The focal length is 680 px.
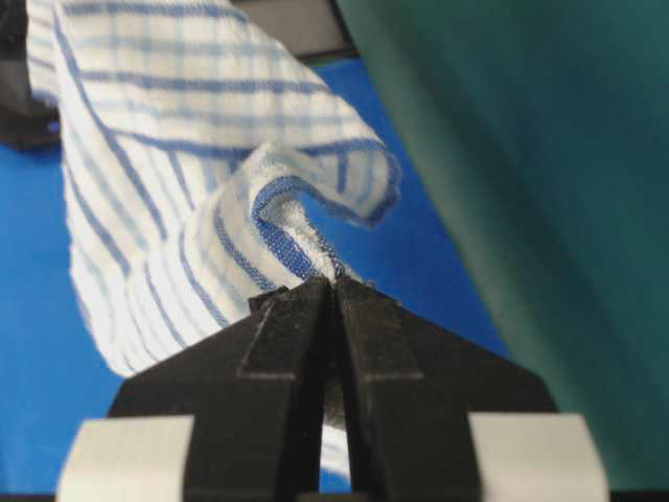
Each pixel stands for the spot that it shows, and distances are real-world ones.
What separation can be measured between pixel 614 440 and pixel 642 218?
7.48 inches

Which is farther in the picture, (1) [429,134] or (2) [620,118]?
(1) [429,134]

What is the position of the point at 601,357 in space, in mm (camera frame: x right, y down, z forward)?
(208, 74, 520)

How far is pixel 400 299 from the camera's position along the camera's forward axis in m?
0.636

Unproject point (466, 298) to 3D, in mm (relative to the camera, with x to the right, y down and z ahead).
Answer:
(129, 36, 644)

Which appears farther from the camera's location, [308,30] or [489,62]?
[308,30]

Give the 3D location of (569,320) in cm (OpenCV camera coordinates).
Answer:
(19.4, 4.8, 55.0)

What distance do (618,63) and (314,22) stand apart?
1.528ft

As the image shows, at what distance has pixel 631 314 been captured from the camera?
1.550ft

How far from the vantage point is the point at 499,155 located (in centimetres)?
58.8

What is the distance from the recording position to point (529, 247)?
1.897ft

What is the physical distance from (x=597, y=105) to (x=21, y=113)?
53.6cm

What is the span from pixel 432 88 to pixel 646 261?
0.299 metres

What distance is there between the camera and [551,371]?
58.6 cm

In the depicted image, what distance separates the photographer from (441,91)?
650 millimetres

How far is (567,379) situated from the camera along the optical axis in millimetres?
569

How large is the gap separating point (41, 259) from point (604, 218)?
47.4cm

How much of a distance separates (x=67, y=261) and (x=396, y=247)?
12.10 inches

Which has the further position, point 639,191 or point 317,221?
point 317,221

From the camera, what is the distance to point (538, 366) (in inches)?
23.58

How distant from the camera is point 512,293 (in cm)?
61.3
